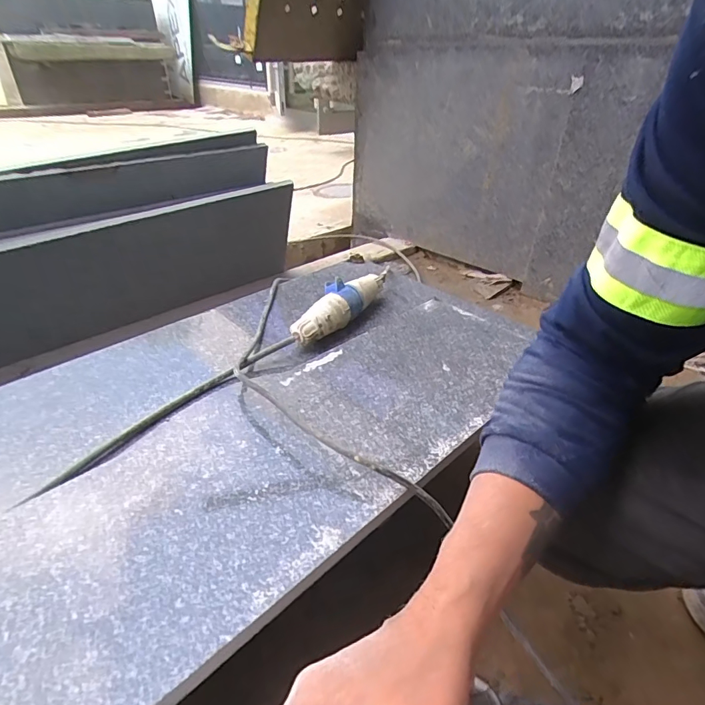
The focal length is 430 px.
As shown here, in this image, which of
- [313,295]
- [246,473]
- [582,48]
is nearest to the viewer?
[246,473]

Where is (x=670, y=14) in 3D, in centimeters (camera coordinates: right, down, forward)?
(61.6, -65.6, 84.2)

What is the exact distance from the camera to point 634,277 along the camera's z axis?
262 millimetres

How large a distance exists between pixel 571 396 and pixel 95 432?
0.455 meters

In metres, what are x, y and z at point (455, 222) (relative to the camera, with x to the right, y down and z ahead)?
(0.323, -0.407, 1.364)

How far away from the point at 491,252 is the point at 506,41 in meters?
0.519

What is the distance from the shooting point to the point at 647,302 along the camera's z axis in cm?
26.2

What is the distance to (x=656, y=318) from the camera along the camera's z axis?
0.866ft

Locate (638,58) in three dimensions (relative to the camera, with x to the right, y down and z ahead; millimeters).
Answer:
(587, -605, 892)

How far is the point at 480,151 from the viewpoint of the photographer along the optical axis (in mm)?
1222

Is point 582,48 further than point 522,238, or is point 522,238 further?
point 522,238

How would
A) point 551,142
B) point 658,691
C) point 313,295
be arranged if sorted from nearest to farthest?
point 658,691, point 313,295, point 551,142

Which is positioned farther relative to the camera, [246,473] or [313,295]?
[313,295]

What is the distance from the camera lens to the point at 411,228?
1483 mm

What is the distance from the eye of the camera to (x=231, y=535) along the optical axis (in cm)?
35.0

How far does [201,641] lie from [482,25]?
1363mm

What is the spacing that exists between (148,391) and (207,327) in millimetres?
143

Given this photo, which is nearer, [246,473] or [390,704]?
[390,704]

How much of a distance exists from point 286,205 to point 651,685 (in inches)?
42.26

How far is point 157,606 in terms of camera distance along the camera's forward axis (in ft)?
0.999

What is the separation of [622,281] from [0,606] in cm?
46.8

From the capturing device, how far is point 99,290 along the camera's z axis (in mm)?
952

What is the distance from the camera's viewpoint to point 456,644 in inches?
8.67
